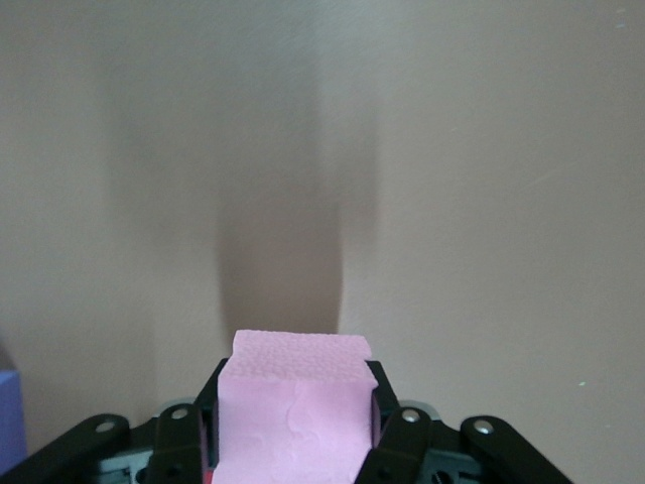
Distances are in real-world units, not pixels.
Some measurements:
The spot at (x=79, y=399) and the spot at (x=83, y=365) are 21 mm apart.
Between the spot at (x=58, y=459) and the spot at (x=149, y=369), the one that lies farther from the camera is the spot at (x=149, y=369).
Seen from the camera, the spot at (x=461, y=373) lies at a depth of 240 mm.
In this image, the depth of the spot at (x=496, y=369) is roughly 241 mm.
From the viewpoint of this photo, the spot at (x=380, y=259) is 225 mm away.
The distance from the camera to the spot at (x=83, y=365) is 220 mm.
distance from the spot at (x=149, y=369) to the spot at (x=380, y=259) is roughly 147 mm
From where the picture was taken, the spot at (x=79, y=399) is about 223 mm away.
